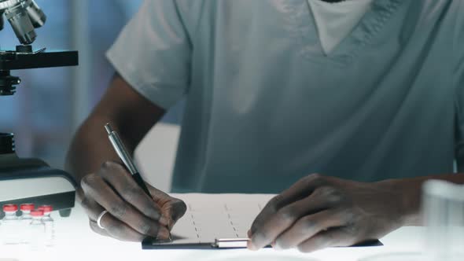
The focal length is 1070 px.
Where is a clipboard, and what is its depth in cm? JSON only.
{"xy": [217, 222], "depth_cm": 105.9}
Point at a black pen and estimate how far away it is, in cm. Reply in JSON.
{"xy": [128, 163], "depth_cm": 104.1}
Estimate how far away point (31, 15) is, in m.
1.135
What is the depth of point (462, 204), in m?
0.711
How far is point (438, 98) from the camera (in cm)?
136.7
